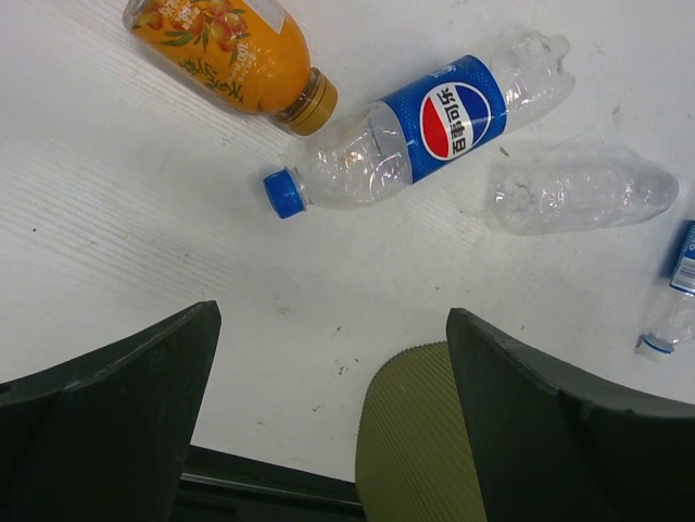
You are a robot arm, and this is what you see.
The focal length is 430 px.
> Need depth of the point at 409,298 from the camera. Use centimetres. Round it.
The point at 409,298 sits about 38 centimetres away.
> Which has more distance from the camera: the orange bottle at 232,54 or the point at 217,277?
Farther: the point at 217,277
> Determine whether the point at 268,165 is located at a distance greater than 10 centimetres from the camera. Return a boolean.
true
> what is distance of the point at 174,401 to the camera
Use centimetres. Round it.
Close to 11 centimetres.
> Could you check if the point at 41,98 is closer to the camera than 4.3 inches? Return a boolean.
false
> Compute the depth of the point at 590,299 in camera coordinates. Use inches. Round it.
Its depth is about 18 inches.
